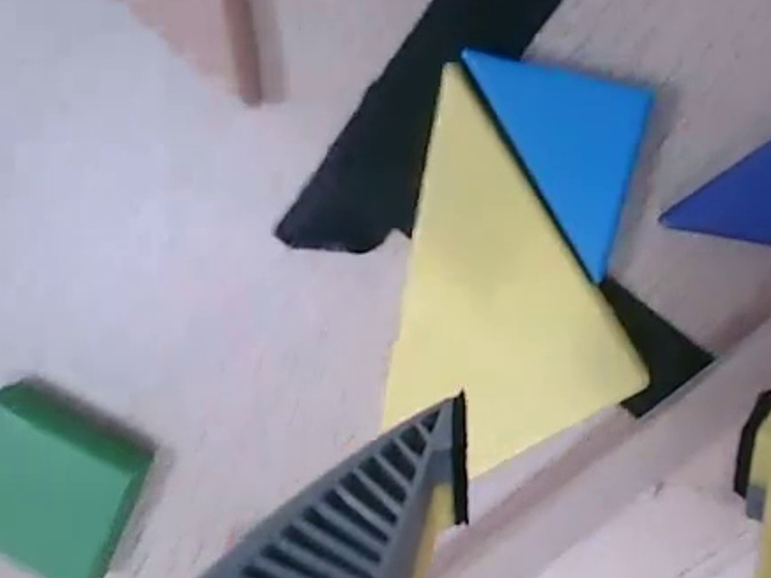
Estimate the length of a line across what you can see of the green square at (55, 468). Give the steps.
True span ≈ 3.9 cm
Edge pixels: (9, 560), (88, 403)
Apparent span = sqrt((88 - 9)^2 + (560 - 403)^2) = 176 px
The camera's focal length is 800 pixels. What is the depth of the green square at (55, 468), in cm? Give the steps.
Distance from the camera = focal length * true span / apparent span = 800 * 3.9 / 176 = 17.7 cm
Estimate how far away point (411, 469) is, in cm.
10.8
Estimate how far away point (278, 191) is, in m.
0.150
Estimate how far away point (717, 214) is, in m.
0.134
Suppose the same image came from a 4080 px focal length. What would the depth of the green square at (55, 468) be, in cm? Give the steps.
Distance from the camera = focal length * true span / apparent span = 4080 * 3.9 / 176 = 90.4 cm
